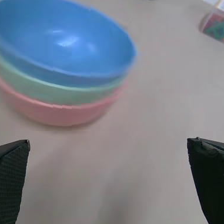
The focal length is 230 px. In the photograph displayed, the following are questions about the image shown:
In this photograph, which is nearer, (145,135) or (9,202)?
(9,202)

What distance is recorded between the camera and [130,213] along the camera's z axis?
0.20m

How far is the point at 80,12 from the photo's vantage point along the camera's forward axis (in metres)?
0.27

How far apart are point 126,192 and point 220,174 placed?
0.477 feet

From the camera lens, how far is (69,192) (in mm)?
192

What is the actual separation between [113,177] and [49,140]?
0.07 metres

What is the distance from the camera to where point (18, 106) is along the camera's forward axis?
0.691 feet

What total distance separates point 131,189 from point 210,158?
142 millimetres

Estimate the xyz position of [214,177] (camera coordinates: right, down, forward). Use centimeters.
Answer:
(3.4, 2.2, 8.1)

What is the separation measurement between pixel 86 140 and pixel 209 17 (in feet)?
1.43

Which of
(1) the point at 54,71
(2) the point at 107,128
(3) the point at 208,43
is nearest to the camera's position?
(1) the point at 54,71

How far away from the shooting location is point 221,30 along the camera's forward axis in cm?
52.6

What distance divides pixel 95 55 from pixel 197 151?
8.14 inches

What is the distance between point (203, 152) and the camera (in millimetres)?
89

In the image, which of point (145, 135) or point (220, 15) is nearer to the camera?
point (145, 135)

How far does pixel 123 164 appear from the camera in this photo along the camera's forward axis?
9.13 inches

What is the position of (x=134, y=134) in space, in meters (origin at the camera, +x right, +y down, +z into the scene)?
(0.024, 0.026, 0.263)

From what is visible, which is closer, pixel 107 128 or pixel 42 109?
pixel 42 109

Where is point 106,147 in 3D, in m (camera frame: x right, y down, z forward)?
(-0.006, 0.037, 0.239)

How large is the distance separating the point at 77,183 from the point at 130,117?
0.363ft

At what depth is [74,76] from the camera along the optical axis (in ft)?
0.59

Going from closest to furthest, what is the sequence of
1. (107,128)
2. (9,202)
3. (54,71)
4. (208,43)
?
(9,202)
(54,71)
(107,128)
(208,43)

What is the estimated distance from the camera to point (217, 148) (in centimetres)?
8.3
